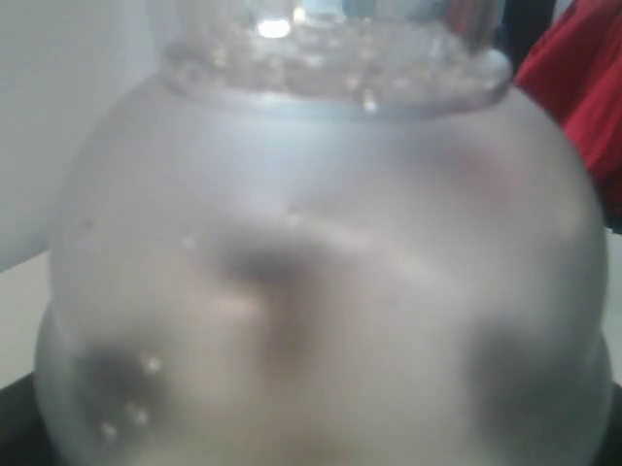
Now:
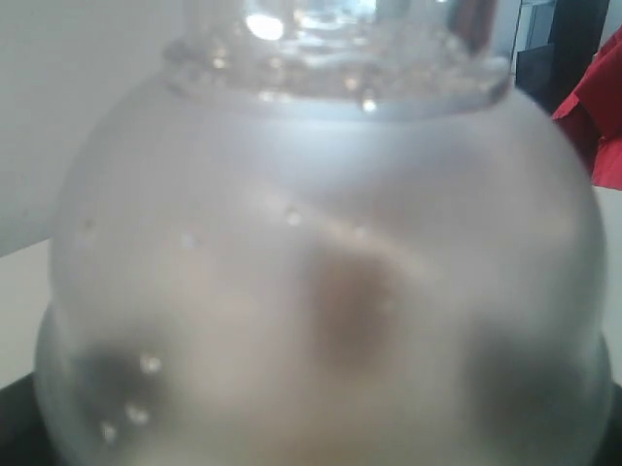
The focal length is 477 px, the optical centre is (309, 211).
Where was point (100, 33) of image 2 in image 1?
[53, 81]
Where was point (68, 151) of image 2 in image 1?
[28, 187]
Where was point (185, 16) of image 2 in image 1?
[132, 55]
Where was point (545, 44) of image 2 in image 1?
[502, 29]
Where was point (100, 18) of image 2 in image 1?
[52, 68]
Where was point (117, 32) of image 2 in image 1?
[68, 78]
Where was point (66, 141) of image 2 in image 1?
[26, 178]
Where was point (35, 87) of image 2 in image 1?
out of view
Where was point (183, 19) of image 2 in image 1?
[130, 59]
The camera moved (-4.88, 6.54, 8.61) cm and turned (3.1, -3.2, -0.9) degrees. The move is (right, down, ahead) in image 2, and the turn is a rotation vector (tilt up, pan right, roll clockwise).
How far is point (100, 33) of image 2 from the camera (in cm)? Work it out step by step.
In image 1: (53, 81)
Lens distortion: small
Corrected for the turn = (53, 81) rotated by (-3.1, 3.2, 0.9) degrees = (91, 108)
Shift in y = 108 - 33 = 75 px
Pixels from centre = 108 - 211 = -103 px
Depth = (focal length * move down - pixels from centre * move ahead) / shift = (477 * 6.54 - (-103) * 8.61) / 75 = (3119.58 - (-886.83)) / 75 = 4006.41 / 75 = 53.4 cm
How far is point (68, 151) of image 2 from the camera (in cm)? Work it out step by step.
In image 1: (28, 187)
Lens distortion: small
Corrected for the turn = (28, 187) rotated by (-3.1, 3.2, 0.9) degrees = (63, 209)
Shift in y = 209 - 151 = 58 px
Pixels from centre = 209 - 211 = -2 px
Depth = (focal length * move down - pixels from centre * move ahead) / shift = (477 * 6.54 - (-2) * 8.61) / 58 = (3119.58 - (-17.22)) / 58 = 3136.8 / 58 = 54.1 cm
